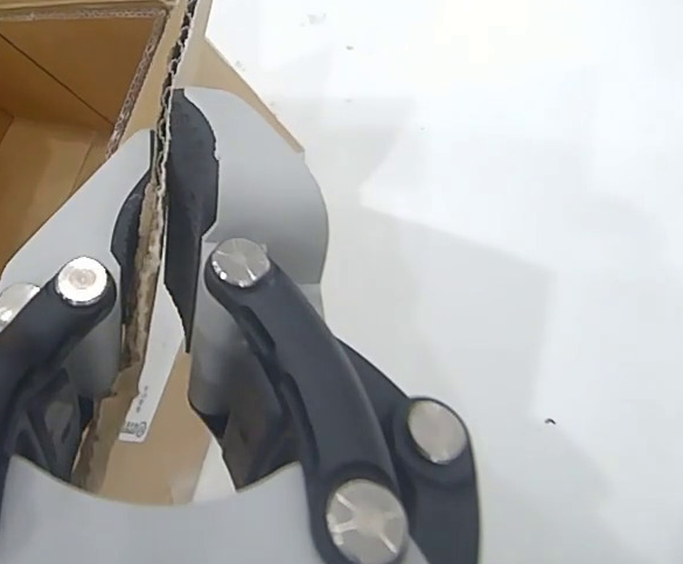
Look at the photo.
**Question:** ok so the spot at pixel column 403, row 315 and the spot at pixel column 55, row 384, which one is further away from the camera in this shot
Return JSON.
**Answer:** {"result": "spot at pixel column 403, row 315"}

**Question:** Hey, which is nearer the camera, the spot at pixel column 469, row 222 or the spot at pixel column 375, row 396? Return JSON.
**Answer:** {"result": "spot at pixel column 375, row 396"}

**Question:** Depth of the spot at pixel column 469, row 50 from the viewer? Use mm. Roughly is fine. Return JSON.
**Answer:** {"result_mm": 351}

